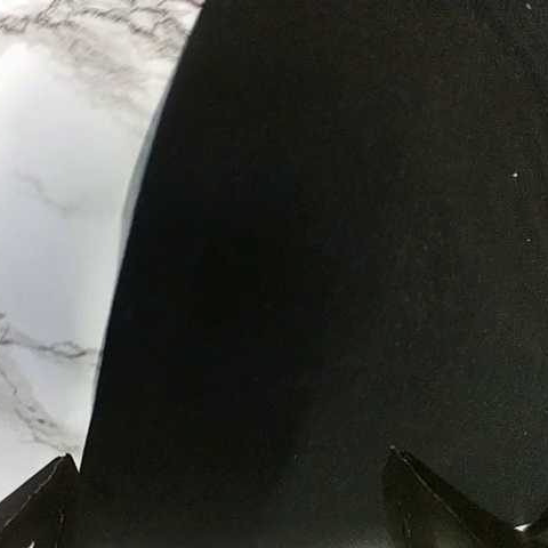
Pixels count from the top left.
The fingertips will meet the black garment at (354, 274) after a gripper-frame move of 0.044m to the right, 0.034m up and 0.059m forward.
